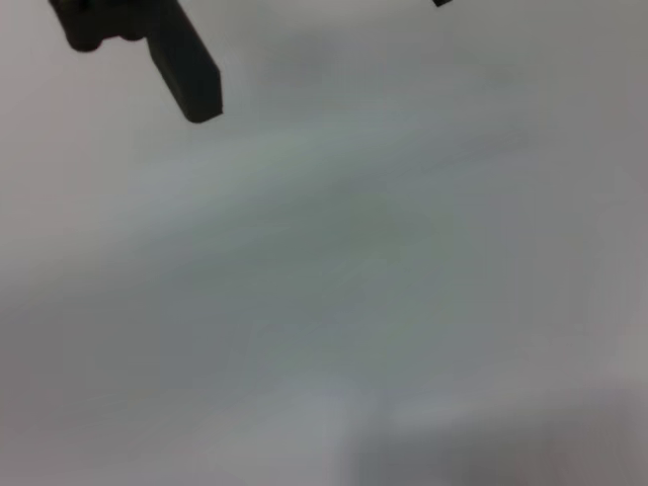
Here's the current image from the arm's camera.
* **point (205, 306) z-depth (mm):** 235
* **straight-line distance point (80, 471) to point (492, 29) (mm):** 237
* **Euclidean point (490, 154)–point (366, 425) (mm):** 115
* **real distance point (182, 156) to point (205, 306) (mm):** 69
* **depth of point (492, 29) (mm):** 263
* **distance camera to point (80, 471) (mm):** 219
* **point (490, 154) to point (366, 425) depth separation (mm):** 32
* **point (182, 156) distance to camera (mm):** 263
